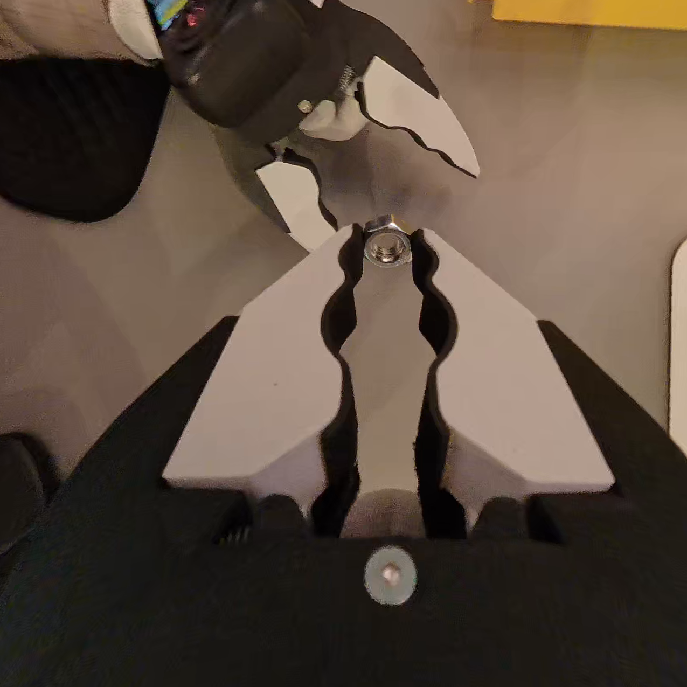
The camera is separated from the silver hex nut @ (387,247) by 149 mm.
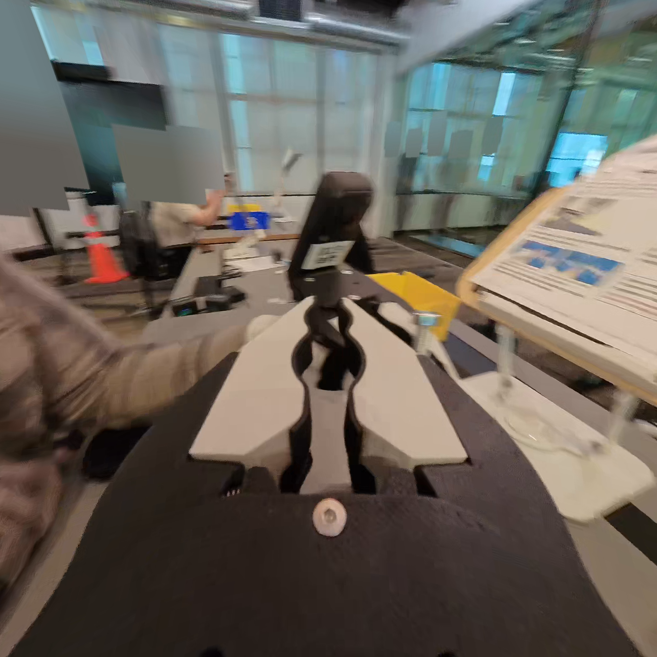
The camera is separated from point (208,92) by 4056 mm.
